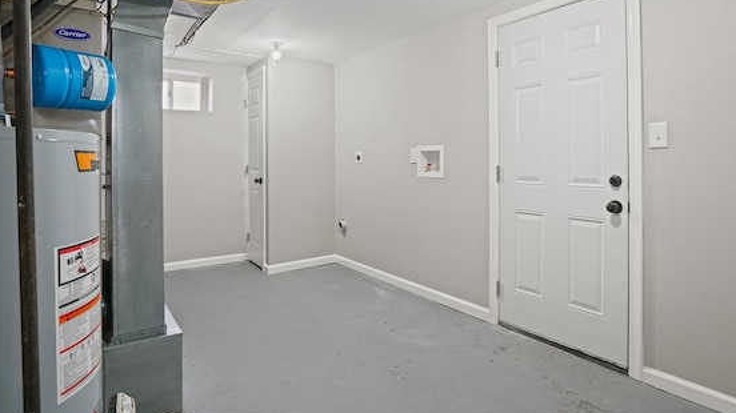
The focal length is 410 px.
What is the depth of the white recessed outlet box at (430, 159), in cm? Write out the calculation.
Edges: (430, 145), (430, 177)
Physical size ≈ 27.6 cm
Size in the image = 177 - 145 = 32 px
Depth = focal length × physical size / size in the image = 410 × 27.6 / 32 = 353.6 cm
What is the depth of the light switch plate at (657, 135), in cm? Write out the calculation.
Edges: (658, 121), (658, 149)
Physical size ≈ 14.1 cm
Size in the image = 149 - 121 = 28 px
Depth = focal length × physical size / size in the image = 410 × 14.1 / 28 = 206.5 cm
